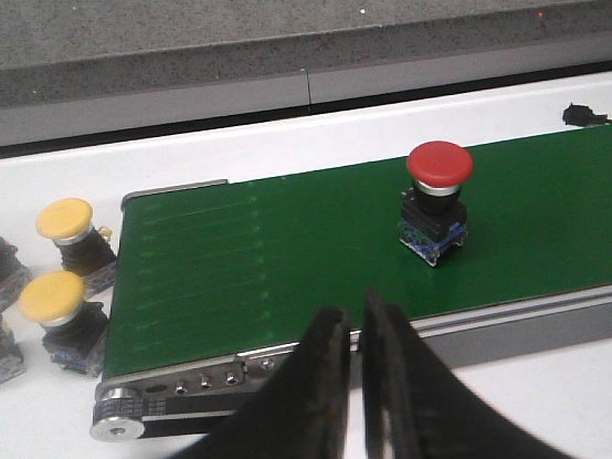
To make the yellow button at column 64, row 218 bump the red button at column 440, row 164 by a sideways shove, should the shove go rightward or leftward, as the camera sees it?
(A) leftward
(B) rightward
(B)
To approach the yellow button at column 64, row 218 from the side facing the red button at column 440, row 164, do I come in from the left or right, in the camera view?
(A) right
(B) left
(A)
